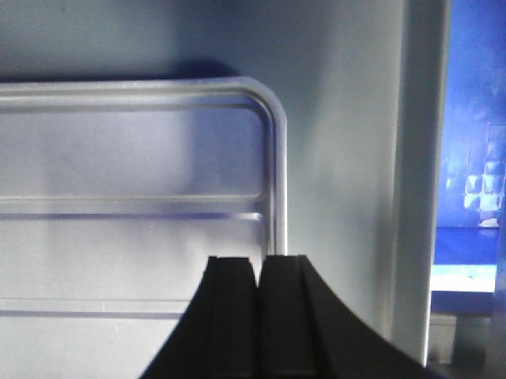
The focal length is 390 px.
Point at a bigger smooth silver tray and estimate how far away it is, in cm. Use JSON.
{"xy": [132, 181], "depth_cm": 15.1}
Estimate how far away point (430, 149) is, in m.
0.151
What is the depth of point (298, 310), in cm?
8.8
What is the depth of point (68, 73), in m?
0.149
